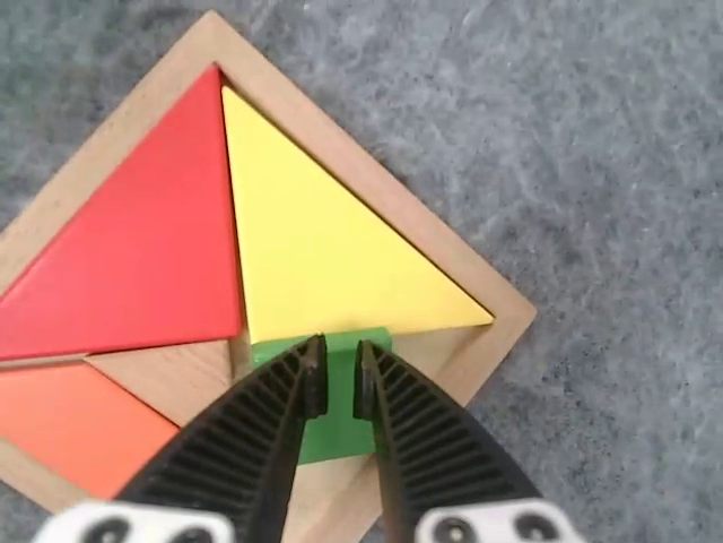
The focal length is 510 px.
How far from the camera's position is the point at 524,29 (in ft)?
0.50

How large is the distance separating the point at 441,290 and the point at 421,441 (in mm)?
57

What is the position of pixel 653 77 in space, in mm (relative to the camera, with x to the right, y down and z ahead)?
(92, -59, 160)

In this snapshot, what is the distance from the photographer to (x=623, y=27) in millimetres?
157

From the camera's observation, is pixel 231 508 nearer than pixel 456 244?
Yes

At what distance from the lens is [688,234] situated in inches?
6.54

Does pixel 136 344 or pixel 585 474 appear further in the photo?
pixel 585 474

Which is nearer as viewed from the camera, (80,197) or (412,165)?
(80,197)

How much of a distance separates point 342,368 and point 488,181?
0.07 m

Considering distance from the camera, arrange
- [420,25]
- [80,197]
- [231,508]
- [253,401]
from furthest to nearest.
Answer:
[420,25] > [80,197] > [253,401] > [231,508]

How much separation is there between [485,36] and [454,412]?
109mm

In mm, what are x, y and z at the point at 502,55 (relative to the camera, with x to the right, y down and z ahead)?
(42, -61, 151)

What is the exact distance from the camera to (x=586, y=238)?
6.26 inches

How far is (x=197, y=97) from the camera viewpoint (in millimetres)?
129

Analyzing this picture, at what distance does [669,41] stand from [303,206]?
0.13 meters

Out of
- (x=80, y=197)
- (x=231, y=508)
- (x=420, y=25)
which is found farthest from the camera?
(x=420, y=25)

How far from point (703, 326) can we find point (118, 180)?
0.18m

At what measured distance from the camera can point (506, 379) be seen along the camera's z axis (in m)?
0.16

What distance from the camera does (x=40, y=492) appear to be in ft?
0.41

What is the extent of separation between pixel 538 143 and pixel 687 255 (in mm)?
63

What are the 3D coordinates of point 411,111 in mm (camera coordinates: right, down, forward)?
(16, -44, 146)

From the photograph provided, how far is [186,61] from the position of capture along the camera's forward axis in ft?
0.42

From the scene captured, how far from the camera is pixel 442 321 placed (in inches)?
5.62
